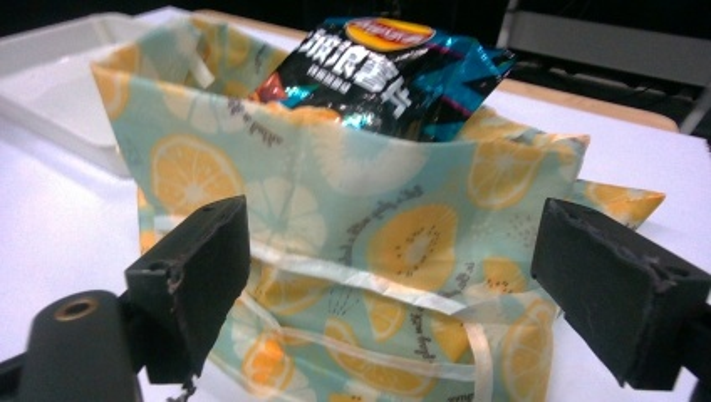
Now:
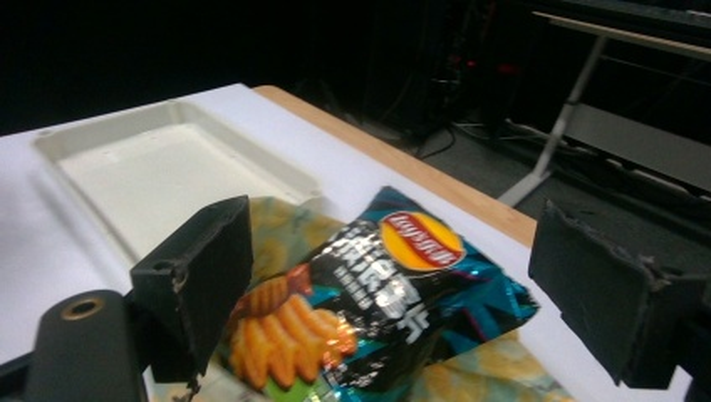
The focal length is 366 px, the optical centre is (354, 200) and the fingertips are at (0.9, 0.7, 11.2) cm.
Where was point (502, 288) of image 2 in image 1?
[477, 58]
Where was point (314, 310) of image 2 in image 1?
[293, 110]
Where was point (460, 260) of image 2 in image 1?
[431, 37]
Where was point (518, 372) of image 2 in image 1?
[506, 131]
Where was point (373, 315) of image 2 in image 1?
[354, 97]
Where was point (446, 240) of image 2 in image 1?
[414, 28]
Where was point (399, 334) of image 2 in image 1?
[385, 107]
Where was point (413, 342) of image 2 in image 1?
[399, 118]
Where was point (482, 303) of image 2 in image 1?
[461, 82]
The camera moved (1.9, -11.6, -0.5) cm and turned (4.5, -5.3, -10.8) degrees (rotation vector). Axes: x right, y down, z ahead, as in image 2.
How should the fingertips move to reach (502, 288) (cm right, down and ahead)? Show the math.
Same point in image 1: (477, 58)
Lens distortion: small
Without the rotation = (477, 58) rotated by (-4.5, 5.3, 10.8) degrees = (535, 114)
Shift in y = 114 − 288 = -174 px
Pixels from centre = 114 − 200 = -86 px
Depth = (focal length × move down − pixels from centre × move ahead) / shift = (366 × (-11.6) − (-86) × (-0.5)) / (-174) = (-4245.6 − 43) / (-174) = -4288.6 / (-174) = 24.6 cm
Right of the camera = (x − centre x) × depth / focal length = (502 − 354) × 24.6 / 366 = 9.9 cm
Down from the camera = (y − centre y) × depth / focal length = (288 − 200) × 24.6 / 366 = 5.9 cm
From the fingertips = (right, down, depth) − fingertips = (9.9, 5.9, 24.6) − (0.9, 0.7, 11.2) = (9.0, 5.2, 13.4) cm
Would closing now pinch that exact spot? no
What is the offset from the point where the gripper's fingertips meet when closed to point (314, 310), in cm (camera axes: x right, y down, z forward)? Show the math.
Same point in image 1: (293, 110)
Lens distortion: small
Without the rotation = (293, 110) rotated by (-4.5, 5.3, 10.8) degrees = (343, 134)
Shift in y = 134 − 310 = -176 px
Pixels from centre = 134 − 200 = -66 px
Depth = (focal length × move down − pixels from centre × move ahead) / shift = (366 × (-11.6) − (-66) × (-0.5)) / (-176) = (-4245.6 − 33) / (-176) = -4278.6 / (-176) = 24.3 cm
Right of the camera = (x − centre x) × depth / focal length = (314 − 354) × 24.3 / 366 = -2.7 cm
Down from the camera = (y − centre y) × depth / focal length = (310 − 200) × 24.3 / 366 = 7.3 cm
From the fingertips = (right, down, depth) − fingertips = (-2.7, 7.3, 24.3) − (0.9, 0.7, 11.2) = (-3.6, 6.6, 13.1) cm
Would closing now pinch that exact spot? no
